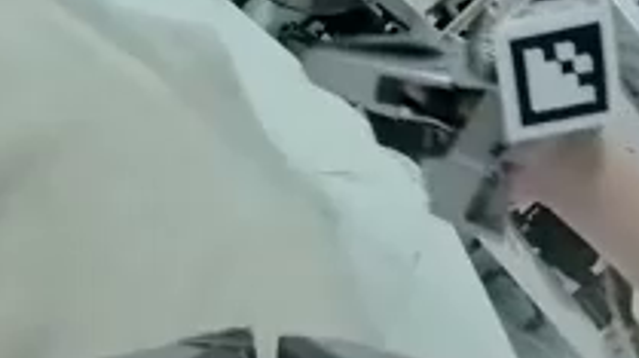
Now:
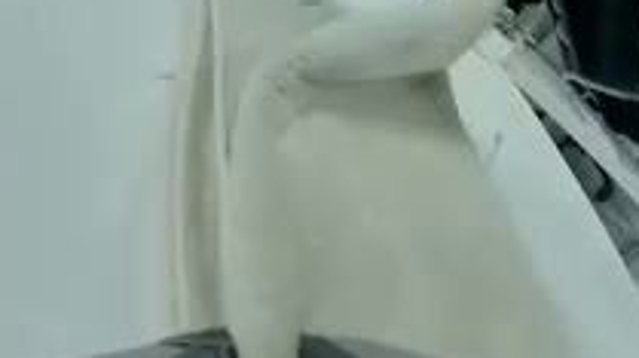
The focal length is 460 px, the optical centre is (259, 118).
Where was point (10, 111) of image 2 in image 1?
[7, 166]
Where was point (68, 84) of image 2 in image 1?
[55, 153]
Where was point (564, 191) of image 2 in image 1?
[478, 311]
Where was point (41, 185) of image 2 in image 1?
[24, 229]
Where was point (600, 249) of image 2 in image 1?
out of view
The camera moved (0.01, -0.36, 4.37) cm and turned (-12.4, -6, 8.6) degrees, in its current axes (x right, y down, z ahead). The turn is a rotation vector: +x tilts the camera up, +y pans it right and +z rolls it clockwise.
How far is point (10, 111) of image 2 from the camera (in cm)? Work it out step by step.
In image 1: (7, 166)
Lens distortion: too large to triangulate
Depth ≈ 14.5 cm
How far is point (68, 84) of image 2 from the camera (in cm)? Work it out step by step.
In image 1: (55, 153)
Lens distortion: too large to triangulate
Depth ≈ 16.9 cm
